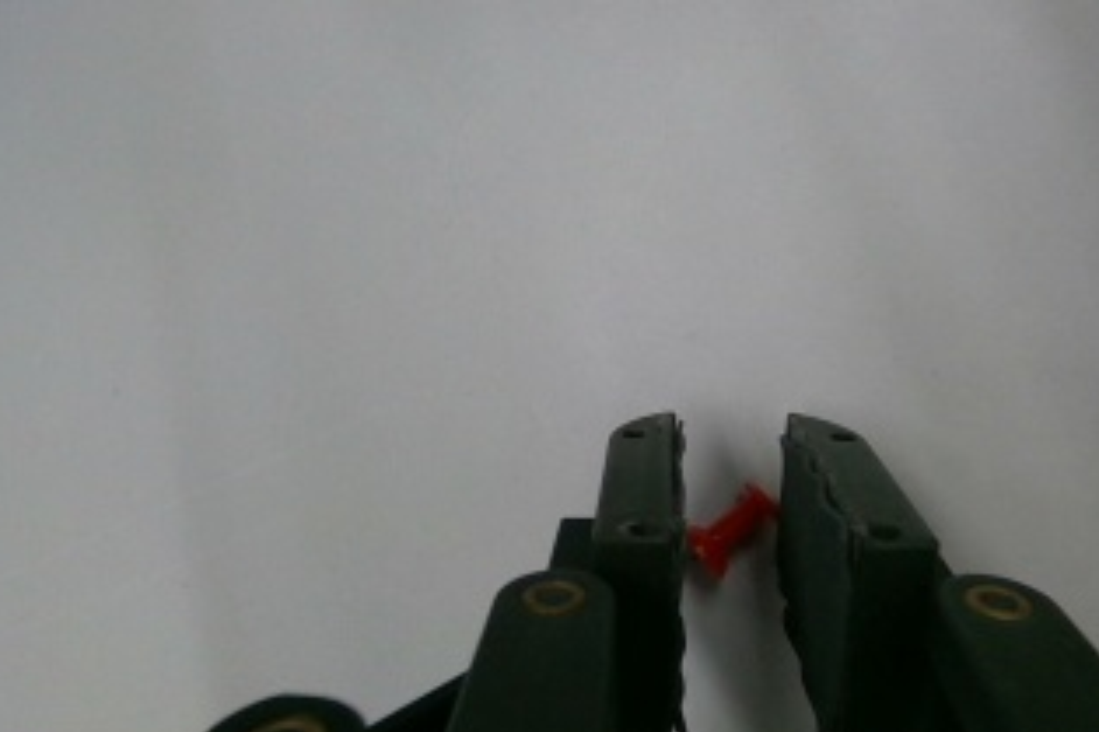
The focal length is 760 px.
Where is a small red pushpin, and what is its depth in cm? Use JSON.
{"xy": [729, 527], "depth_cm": 10.4}
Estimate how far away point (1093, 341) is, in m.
0.111
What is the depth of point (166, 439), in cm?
13.0
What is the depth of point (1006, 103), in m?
0.121
